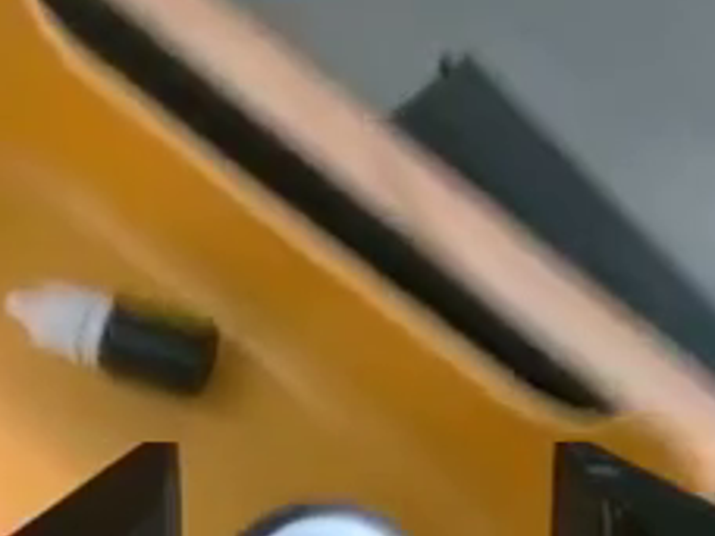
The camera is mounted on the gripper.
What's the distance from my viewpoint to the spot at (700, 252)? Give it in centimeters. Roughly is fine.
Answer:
Close to 121 cm.
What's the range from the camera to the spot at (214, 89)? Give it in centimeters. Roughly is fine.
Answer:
26 cm.
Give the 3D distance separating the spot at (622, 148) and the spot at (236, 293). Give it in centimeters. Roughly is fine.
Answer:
About 108 cm, straight-line.
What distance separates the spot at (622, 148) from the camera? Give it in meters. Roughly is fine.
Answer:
Maybe 1.25 m.
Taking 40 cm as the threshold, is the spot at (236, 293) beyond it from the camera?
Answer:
no
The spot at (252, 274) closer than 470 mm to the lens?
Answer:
yes
